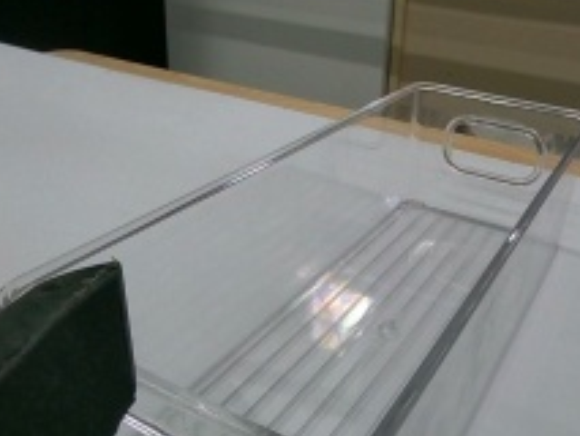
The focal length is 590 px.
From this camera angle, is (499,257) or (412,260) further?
(412,260)

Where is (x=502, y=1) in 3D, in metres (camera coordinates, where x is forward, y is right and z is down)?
(1.339, 0.492, -0.501)

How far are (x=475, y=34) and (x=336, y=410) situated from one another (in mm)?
1373

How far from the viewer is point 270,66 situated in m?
1.752

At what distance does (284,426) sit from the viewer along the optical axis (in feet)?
0.650

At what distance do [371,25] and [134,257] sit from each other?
4.784ft

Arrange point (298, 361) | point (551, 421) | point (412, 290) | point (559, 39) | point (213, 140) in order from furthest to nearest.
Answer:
point (559, 39) > point (213, 140) > point (412, 290) > point (298, 361) > point (551, 421)

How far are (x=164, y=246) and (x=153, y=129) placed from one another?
0.966 ft

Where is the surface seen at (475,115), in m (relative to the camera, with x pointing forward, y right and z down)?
(0.311, 0.100, -0.055)

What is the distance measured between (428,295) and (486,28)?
1282mm

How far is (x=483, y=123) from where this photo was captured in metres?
0.310

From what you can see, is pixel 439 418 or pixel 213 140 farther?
pixel 213 140

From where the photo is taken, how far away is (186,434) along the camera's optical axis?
120 mm

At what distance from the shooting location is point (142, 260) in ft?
0.601

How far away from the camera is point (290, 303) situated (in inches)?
10.31

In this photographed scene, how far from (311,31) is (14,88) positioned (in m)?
1.178

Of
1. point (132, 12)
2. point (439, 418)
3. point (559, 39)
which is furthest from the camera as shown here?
point (132, 12)

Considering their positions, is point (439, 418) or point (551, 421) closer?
point (439, 418)

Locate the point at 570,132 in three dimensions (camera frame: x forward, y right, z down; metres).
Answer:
(0.278, 0.138, -0.042)

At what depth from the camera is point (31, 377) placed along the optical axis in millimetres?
68

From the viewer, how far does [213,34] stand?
181.9 cm

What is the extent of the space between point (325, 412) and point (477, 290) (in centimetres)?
8.5

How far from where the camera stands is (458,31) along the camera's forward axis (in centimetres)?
142.3
